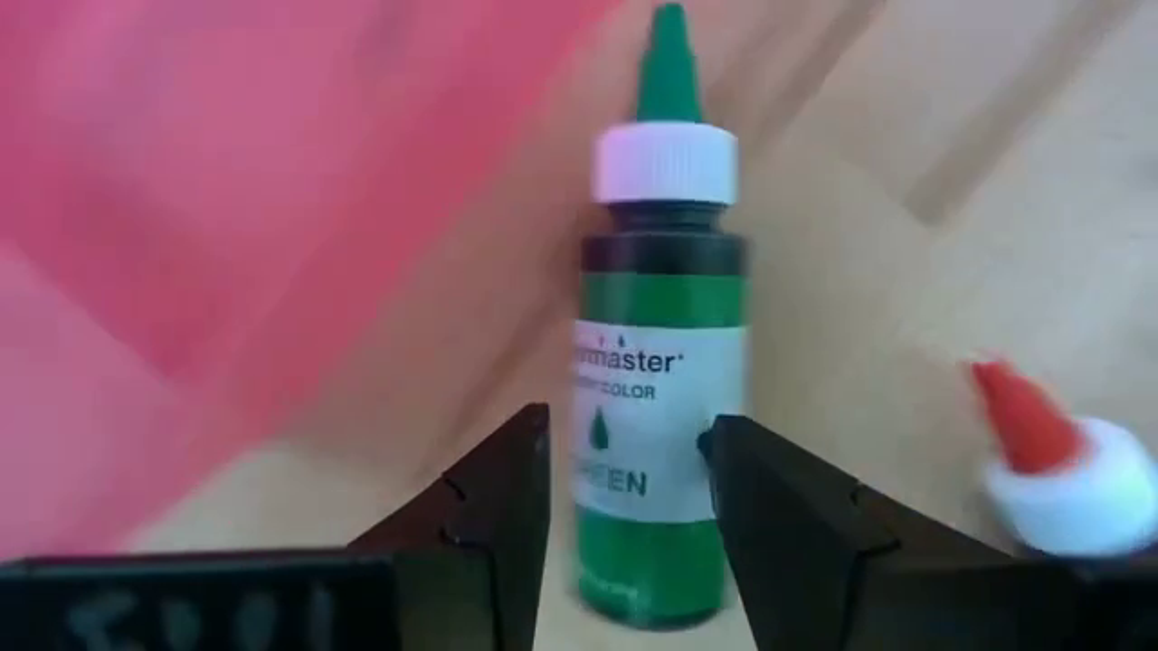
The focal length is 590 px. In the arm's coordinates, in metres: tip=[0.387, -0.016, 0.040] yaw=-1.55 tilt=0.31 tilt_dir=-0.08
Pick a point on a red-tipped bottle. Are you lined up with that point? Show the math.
Red-tipped bottle: at (1053, 474)
Going straight down, the gripper lands at: (638, 433)
Error right in the picture ≈ 0.084 m
Error up in the picture ≈ -0.010 m
Picture right, in the arm's axes = (cos(yaw), sin(yaw)) = (cos(-1.55), sin(-1.55)) = (0.021, -1.000)
Picture up, in the arm's axes = (-sin(yaw), cos(yaw)) = (1.000, 0.021)
Move = error right * picture right + error up * picture up = 0.084 * (0.021, -1.000) + (-0.010) * (1.000, 0.021) = (-0.008, -0.084) m
Target = tip + move = (0.387, -0.016) + (-0.008, -0.084) = (0.379, -0.100) m
Distance to move = sqrt((-0.008)^2 + (-0.084)^2) = 0.084 m
Lined up (within 0.02 m)? 0.084 >= 0.02, so no
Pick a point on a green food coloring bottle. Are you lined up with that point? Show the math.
Green food coloring bottle: at (655, 391)
Going straight down, the gripper lands at: (638, 433)
Error right in the picture ≈ 0.003 m
Error up in the picture ≈ 0.008 m
Picture right, in the arm's axes = (cos(yaw), sin(yaw)) = (cos(-1.55), sin(-1.55)) = (0.021, -1.000)
Picture up, in the arm's axes = (-sin(yaw), cos(yaw)) = (1.000, 0.021)
Move = error right * picture right + error up * picture up = 0.003 * (0.021, -1.000) + 0.008 * (1.000, 0.021) = (0.008, -0.003) m
Target = tip + move = (0.387, -0.016) + (0.008, -0.003) = (0.395, -0.019) m
Distance to move = sqrt(0.008^2 + (-0.003)^2) = 0.009 m
Lined up (within 0.02 m)? 0.009 < 0.02, so yes
